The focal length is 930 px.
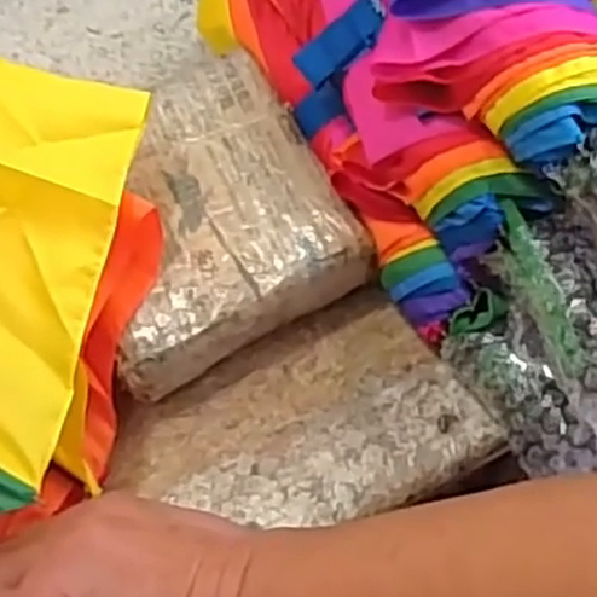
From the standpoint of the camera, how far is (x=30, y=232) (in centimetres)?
37.8

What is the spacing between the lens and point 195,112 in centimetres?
44.2

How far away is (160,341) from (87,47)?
0.709 ft

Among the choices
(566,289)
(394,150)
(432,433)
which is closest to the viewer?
(566,289)

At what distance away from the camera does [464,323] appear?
0.395 m

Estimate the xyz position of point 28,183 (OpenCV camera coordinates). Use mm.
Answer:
(-108, -47, 377)

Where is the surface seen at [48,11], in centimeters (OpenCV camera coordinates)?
(-14.5, -16.8, 54.5)

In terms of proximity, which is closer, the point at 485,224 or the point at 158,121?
the point at 485,224

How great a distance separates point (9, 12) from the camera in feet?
1.791

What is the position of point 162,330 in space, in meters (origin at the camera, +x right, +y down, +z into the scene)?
(-0.057, 0.013, 0.399)

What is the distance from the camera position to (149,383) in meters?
0.405

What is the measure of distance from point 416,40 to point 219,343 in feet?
0.504

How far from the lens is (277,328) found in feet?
1.409

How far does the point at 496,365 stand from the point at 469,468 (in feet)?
0.171

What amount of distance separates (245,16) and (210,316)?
0.165 m

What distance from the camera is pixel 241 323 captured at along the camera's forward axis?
40.3 centimetres

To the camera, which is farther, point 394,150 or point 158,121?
point 158,121

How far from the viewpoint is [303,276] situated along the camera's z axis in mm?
405

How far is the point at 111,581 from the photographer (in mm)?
344

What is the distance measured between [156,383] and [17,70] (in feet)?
0.469

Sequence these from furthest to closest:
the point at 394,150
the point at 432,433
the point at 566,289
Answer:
1. the point at 432,433
2. the point at 394,150
3. the point at 566,289

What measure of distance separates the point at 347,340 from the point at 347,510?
0.264 ft
